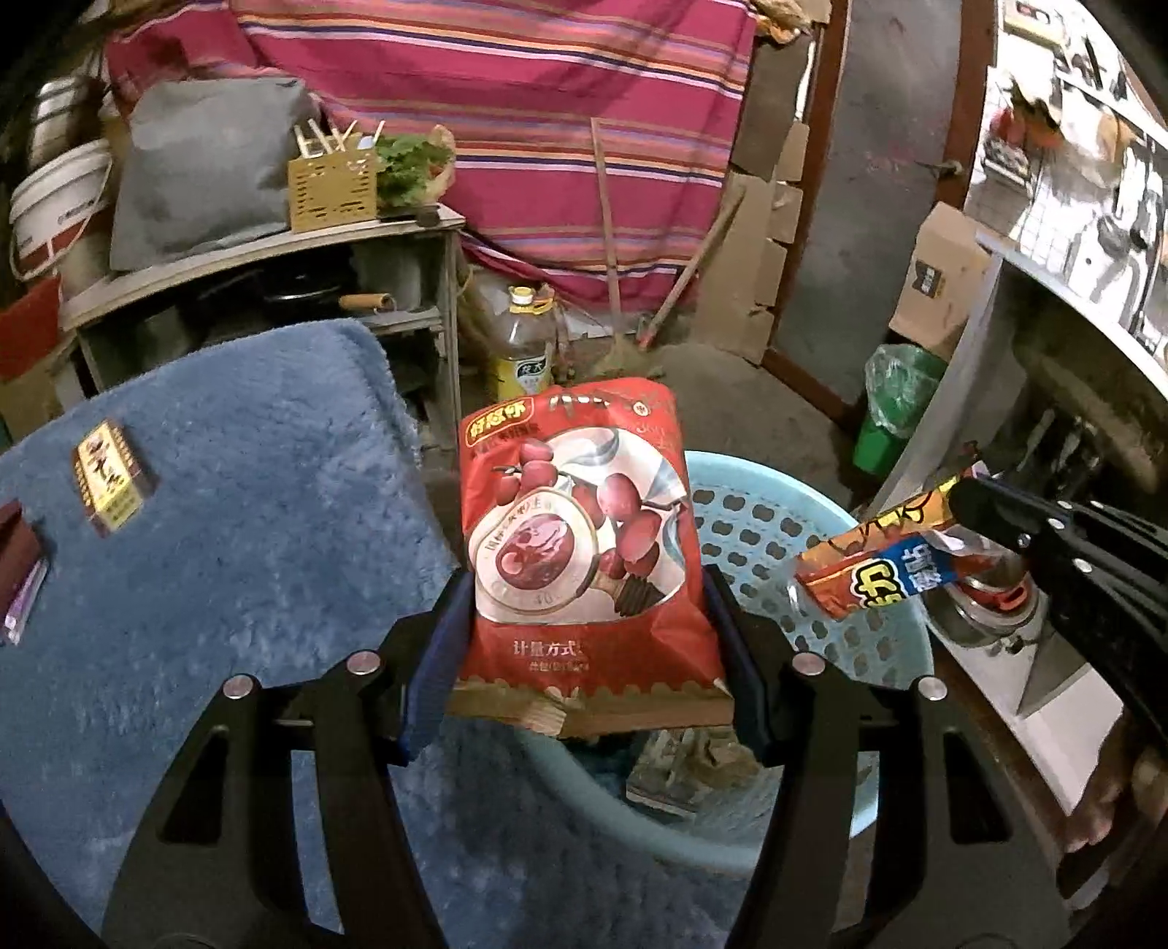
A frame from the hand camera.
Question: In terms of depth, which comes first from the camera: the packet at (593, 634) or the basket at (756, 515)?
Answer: The packet.

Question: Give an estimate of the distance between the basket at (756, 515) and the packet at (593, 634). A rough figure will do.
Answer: About 10 in.

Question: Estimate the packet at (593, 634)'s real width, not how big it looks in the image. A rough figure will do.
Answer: About 2 in.

